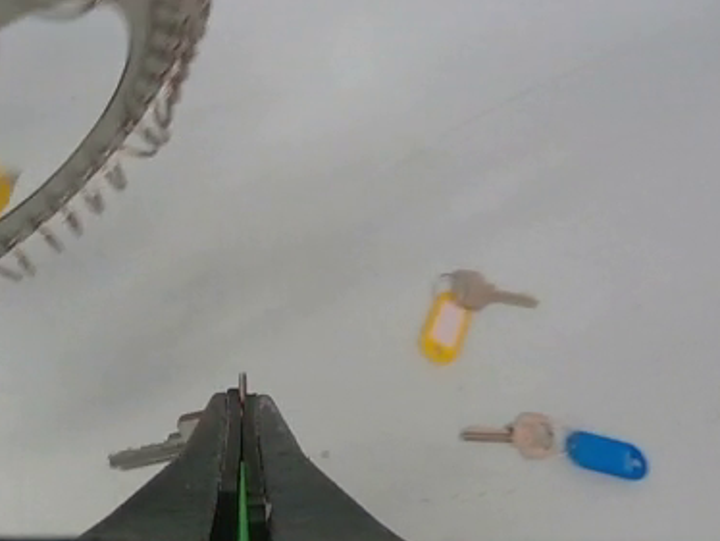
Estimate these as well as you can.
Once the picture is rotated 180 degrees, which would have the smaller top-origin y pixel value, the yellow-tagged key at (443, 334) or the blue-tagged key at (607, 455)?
the blue-tagged key
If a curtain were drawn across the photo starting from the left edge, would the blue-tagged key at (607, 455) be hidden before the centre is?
no
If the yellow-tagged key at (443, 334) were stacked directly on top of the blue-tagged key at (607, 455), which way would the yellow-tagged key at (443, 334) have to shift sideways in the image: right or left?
right
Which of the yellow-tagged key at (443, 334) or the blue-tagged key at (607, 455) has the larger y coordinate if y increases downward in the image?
the blue-tagged key
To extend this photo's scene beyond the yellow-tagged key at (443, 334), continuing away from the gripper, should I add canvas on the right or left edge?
right
